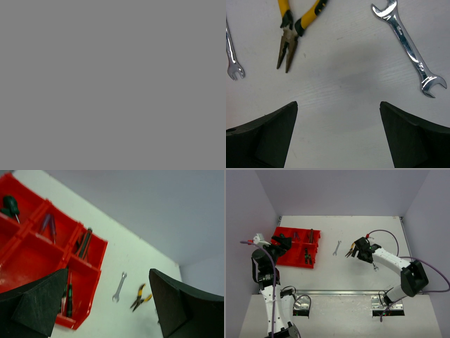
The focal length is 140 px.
### To grab the silver wrench @ <409, 45>, do I steer left or right? Tell me briefly.
Right for the silver wrench @ <409, 45>.

### Where does the pliers @ <291, 31> sit laterally compared with the fingertips? Tell me briefly.
70 millimetres left, more or less.

### How far ahead, along the approach direction, is the pliers @ <291, 31> from the gripper fingers? Tell me briefly.
That'd be 115 millimetres.

### left or right of the jaws: the smaller wrench @ <231, 56>
Tell me briefly.
Left, no doubt.

### Tell me how much farther the gripper must advance to line up with the silver wrench @ <409, 45>. Tell me briefly.
About 90 millimetres along the axis.

### fingertips to the smaller wrench @ <231, 56>, forward component along the tool axis only? Tell me briefly.
Around 116 millimetres forward.

